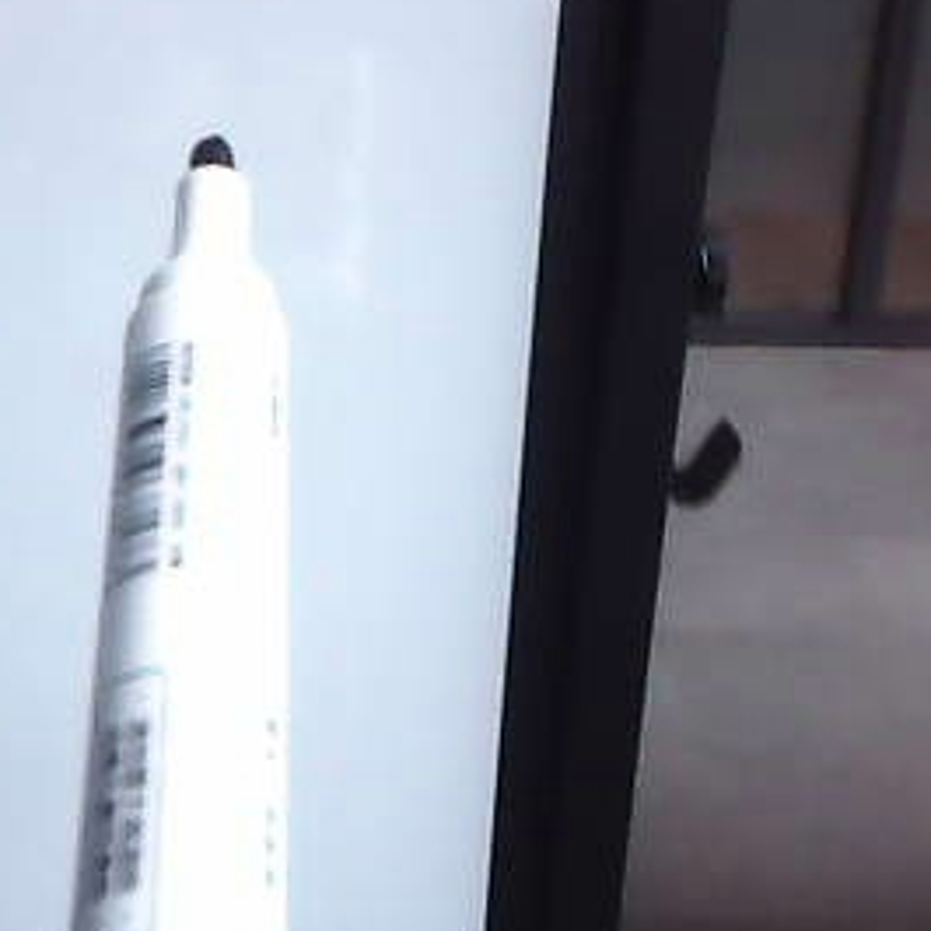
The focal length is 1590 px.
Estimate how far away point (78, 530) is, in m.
0.431
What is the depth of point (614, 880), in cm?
46.5
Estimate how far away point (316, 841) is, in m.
0.475
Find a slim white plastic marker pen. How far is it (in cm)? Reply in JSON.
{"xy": [176, 866], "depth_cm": 10.1}
